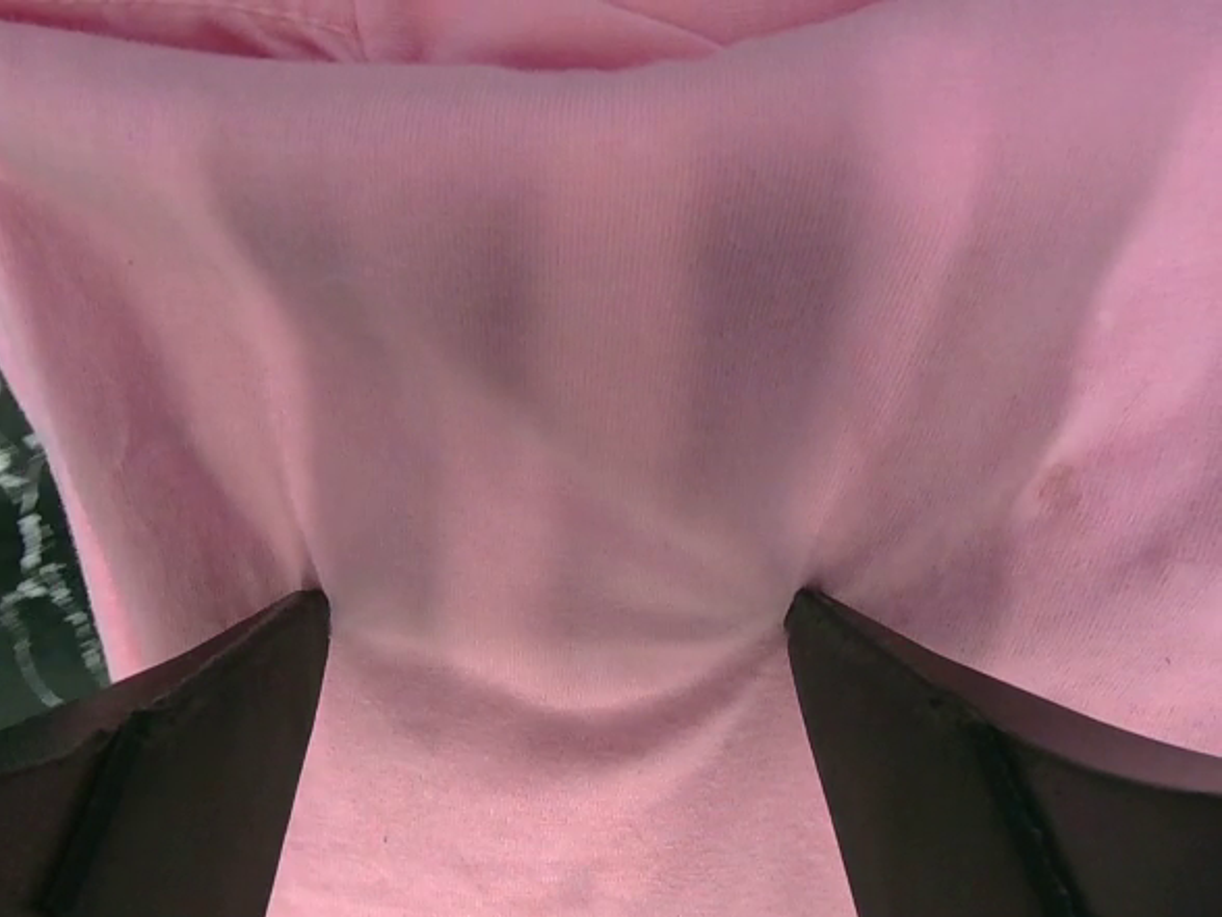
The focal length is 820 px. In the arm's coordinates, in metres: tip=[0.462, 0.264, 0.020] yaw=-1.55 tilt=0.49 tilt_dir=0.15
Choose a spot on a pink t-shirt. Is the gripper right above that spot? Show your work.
Pink t-shirt: pixel (553, 331)
Where the gripper would land: (555, 614)
Error right in the picture ~ 0.001 m
Error up in the picture ~ 0.053 m
Picture right, in the arm's axes = (cos(yaw), sin(yaw)) = (cos(-1.55), sin(-1.55)) = (0.021, -1.000)
Picture up, in the arm's axes = (-sin(yaw), cos(yaw)) = (1.000, 0.021)
Move = error right * picture right + error up * picture up = 0.001 * (0.021, -1.000) + 0.053 * (1.000, 0.021) = (0.053, 0.000) m
New position = tip + move = (0.462, 0.264) + (0.053, 0.000) = (0.515, 0.264) m
Distance to move = sqrt(0.053**2 + 0.000**2) = 0.053 m
Lined up (within 0.02 m)? 0.053 >= 0.02, so no
